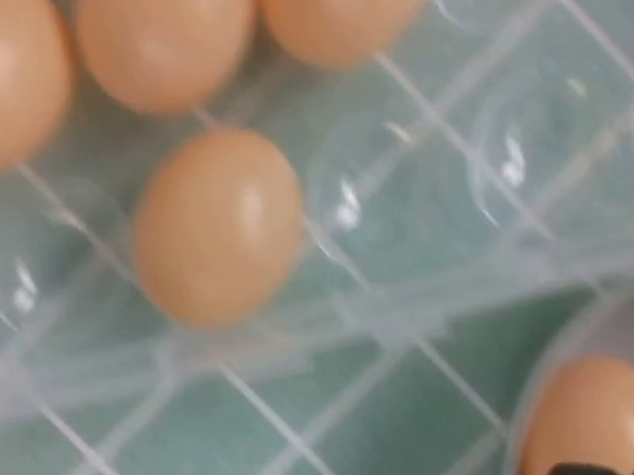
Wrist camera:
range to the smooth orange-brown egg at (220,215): 23.1 cm.
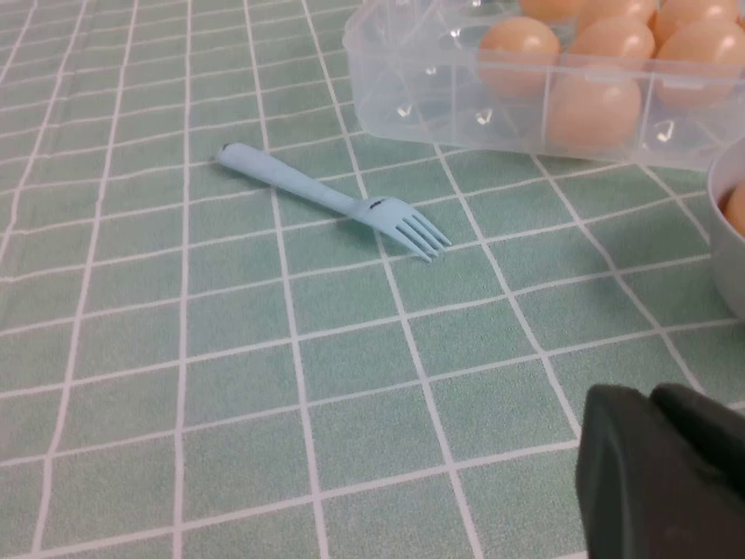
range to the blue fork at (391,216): 33.1 cm.
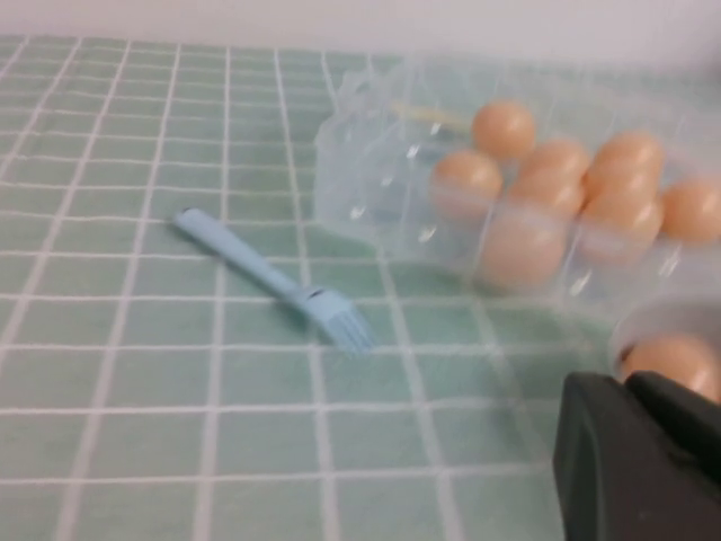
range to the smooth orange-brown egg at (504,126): 51.6 cm.
